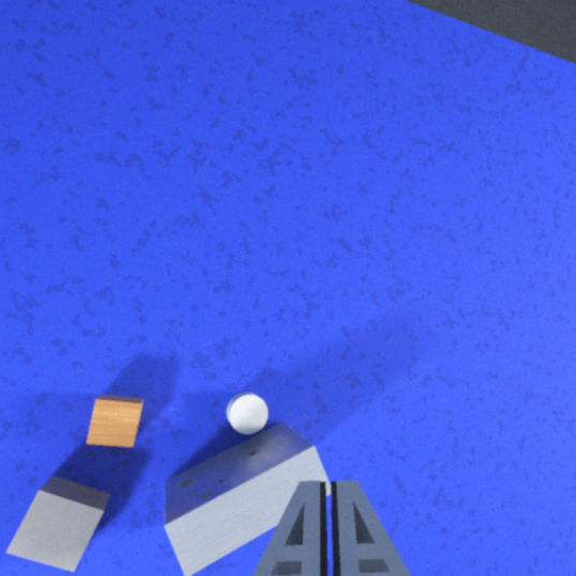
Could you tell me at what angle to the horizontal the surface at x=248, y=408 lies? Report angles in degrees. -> Roughly 0°.
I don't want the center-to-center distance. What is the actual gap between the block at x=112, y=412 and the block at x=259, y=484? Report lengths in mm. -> Roughly 42 millimetres.
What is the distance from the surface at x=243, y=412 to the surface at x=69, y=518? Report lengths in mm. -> Roughly 135 millimetres.
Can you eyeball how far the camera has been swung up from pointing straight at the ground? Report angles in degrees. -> Roughly 15°.
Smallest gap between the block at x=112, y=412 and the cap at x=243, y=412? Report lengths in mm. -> Roughly 67 millimetres.
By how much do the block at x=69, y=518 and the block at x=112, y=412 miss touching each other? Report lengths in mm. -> Roughly 36 millimetres.
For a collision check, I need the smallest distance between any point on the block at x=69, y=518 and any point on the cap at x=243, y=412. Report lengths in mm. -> Roughly 102 millimetres.
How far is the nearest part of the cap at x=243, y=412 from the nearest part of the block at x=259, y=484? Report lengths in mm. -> Roughly 8 millimetres.
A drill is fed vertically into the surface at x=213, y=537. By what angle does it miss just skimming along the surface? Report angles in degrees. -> Roughly 90°.
